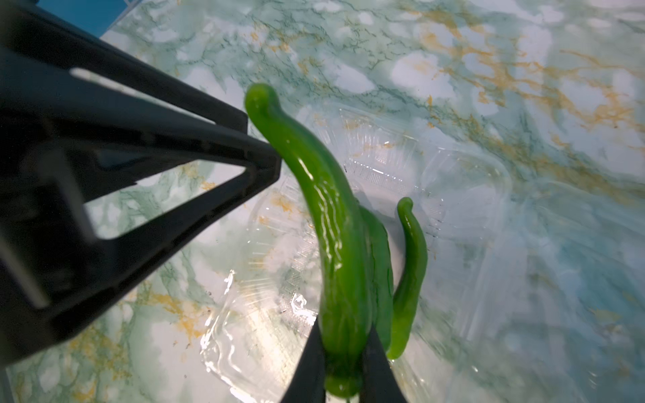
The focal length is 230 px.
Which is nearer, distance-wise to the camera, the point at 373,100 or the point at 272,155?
the point at 272,155

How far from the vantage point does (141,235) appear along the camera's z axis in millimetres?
72

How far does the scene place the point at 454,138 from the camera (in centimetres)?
19.1

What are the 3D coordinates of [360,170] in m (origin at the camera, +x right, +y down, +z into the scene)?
(0.023, -0.021, 0.196)

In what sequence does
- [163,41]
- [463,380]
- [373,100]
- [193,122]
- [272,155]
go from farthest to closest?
[163,41]
[373,100]
[463,380]
[272,155]
[193,122]

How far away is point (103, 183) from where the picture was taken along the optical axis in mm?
100

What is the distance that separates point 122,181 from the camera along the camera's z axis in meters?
0.104

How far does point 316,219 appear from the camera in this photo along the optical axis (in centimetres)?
7.2

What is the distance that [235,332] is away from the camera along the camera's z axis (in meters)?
0.182

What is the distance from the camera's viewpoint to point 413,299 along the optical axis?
16.3 cm

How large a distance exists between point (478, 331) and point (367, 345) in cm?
13.3

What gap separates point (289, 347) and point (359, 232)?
0.149 m

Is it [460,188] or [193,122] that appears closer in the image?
[193,122]

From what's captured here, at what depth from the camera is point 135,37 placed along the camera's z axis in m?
0.269

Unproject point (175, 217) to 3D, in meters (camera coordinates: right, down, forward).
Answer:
(-0.055, 0.007, 0.078)

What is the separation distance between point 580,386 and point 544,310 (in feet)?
0.146

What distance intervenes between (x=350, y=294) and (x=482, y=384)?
0.509ft

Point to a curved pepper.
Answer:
[328, 209]
